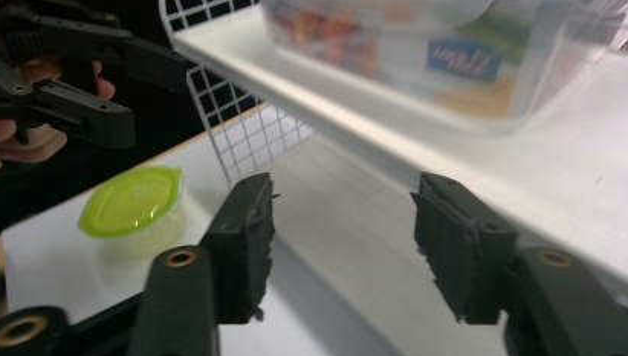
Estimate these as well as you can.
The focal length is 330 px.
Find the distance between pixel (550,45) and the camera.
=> 0.116 m
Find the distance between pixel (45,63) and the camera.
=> 0.212 m
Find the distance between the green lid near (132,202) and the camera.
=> 0.357 m
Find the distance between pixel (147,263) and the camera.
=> 0.368 m
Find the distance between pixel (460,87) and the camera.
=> 0.141 m
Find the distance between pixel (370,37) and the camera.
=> 0.163 m
